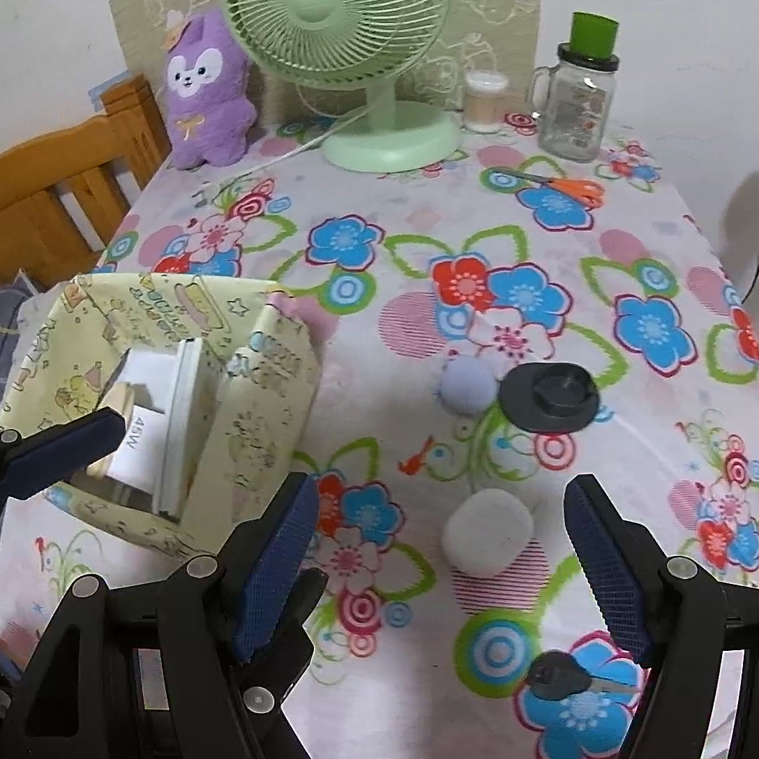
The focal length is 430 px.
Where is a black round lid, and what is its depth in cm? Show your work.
Location: (549, 397)
Opposite edges: (547, 363), (547, 434)
Span in pixels = 434 - 363 = 71 px
Actual span ≈ 4.9 cm
Depth = focal length * actual span / span in pixels = 430 * 4.9 / 71 = 29.7 cm
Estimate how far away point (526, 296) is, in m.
0.344
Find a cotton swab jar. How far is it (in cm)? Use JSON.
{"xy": [486, 100], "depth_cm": 45.4}
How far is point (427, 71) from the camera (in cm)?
48.6
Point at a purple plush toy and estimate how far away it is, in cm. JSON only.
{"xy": [207, 88], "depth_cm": 38.4}
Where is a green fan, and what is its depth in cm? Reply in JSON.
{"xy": [340, 12], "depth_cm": 25.1}
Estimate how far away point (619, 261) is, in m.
0.370
